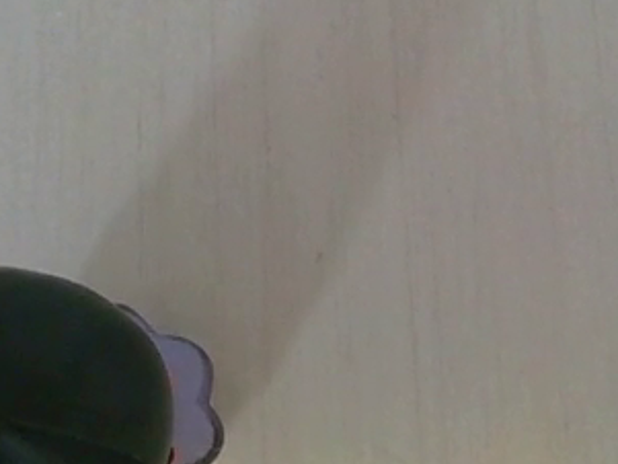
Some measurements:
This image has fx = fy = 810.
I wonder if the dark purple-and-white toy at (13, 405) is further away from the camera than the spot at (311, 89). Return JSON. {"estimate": false}
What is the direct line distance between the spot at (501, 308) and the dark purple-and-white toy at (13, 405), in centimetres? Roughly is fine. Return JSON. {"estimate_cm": 7}
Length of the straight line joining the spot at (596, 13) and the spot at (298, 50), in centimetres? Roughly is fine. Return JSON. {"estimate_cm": 5}
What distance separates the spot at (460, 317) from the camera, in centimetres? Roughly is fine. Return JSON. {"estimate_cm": 12}
